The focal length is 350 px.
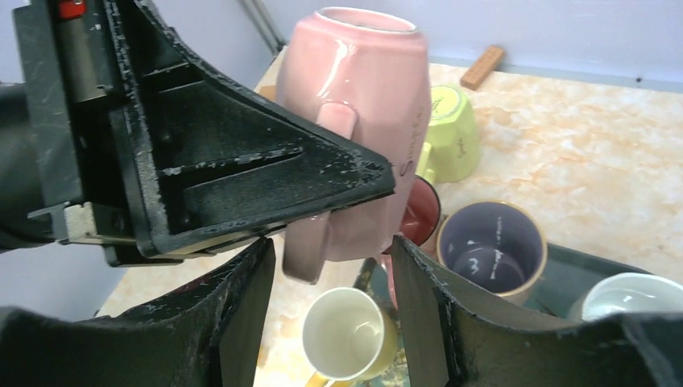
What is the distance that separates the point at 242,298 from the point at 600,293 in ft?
0.994

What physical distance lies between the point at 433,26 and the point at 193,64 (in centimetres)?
52.0

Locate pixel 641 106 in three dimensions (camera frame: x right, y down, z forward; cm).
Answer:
(36.9, -11.0, 42.4)

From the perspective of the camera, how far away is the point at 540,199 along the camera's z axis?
413mm

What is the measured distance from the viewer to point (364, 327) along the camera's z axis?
15.46 inches

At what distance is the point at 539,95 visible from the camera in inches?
18.78

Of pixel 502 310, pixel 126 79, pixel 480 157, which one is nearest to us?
pixel 502 310

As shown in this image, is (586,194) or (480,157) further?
(480,157)

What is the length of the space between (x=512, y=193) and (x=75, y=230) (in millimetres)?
440

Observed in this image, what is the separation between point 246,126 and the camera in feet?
0.390

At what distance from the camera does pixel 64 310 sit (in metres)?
0.579

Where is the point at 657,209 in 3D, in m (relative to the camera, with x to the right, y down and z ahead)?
(0.337, 0.014, 0.368)

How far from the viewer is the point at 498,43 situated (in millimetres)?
515

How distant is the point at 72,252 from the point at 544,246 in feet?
2.193

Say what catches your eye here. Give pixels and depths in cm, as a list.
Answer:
- mug (362, 97): 13.9 cm

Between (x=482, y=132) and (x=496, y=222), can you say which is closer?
(x=496, y=222)

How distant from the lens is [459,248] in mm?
363

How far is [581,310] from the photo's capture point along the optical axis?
27.1cm
